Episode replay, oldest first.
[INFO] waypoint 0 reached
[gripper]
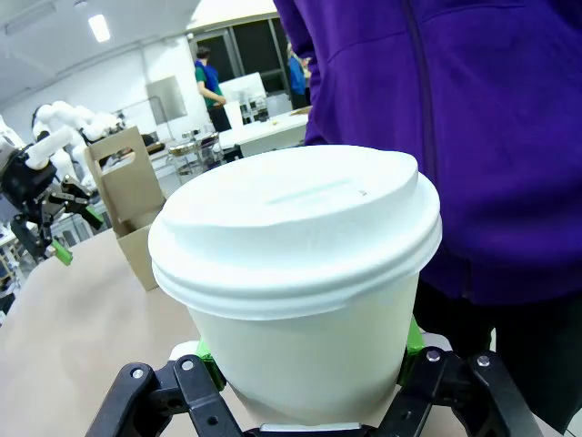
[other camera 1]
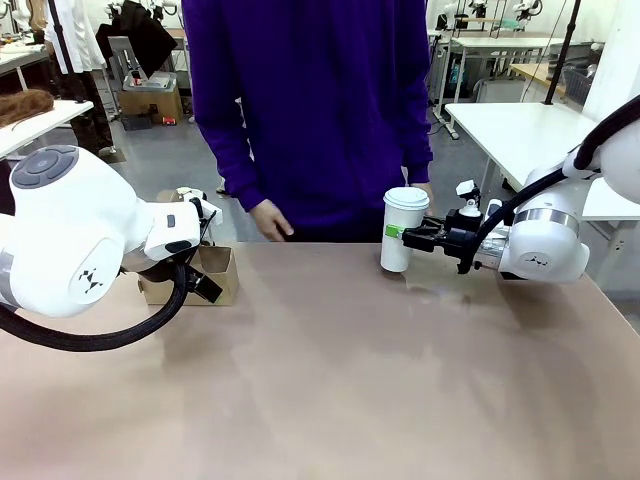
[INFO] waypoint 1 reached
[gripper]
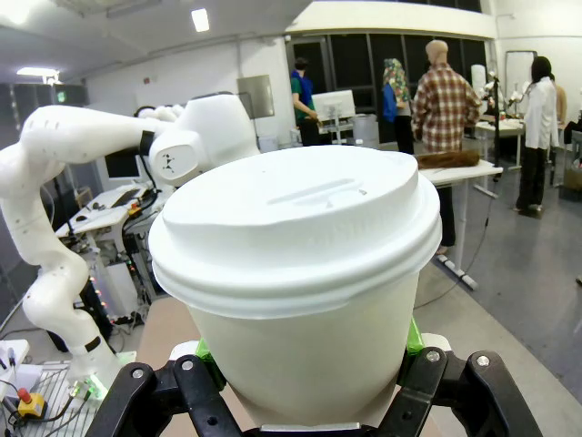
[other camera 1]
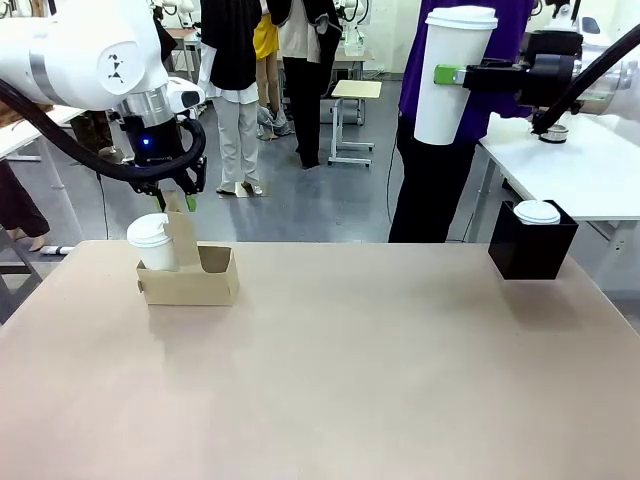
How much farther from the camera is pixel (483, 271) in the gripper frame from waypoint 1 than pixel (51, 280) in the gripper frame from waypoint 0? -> 170.4 centimeters
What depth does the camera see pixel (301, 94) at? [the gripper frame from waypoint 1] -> about 399.6 centimeters
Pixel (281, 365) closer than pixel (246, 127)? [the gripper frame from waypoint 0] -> yes
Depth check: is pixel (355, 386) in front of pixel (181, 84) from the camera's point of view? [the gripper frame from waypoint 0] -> yes
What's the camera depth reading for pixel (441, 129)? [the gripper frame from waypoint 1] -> about 215.9 centimeters
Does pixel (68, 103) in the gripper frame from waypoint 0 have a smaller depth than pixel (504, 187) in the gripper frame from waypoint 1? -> no
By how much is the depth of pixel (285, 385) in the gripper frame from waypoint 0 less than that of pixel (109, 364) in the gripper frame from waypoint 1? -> 68.2 centimeters
